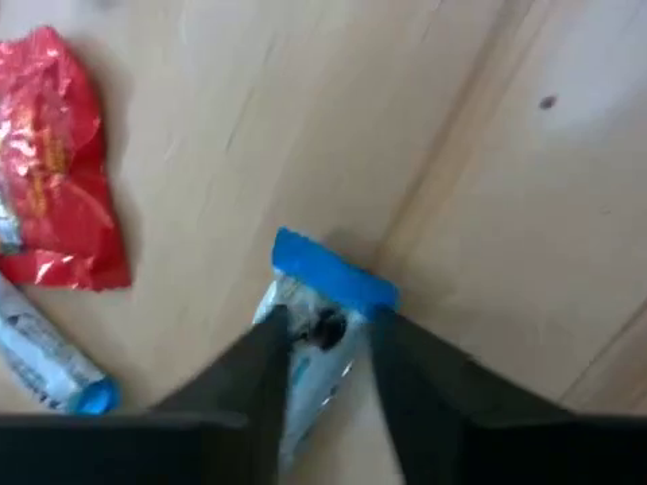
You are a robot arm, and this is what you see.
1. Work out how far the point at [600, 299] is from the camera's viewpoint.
10.0 centimeters
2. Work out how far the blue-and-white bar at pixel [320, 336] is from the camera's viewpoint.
11.1 centimeters
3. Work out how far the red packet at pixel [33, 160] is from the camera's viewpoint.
12.6 centimeters
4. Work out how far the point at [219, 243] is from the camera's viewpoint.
12.6 centimeters
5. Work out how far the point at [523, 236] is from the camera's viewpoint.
10.2 centimeters
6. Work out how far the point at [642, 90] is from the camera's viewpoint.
9.0 centimeters
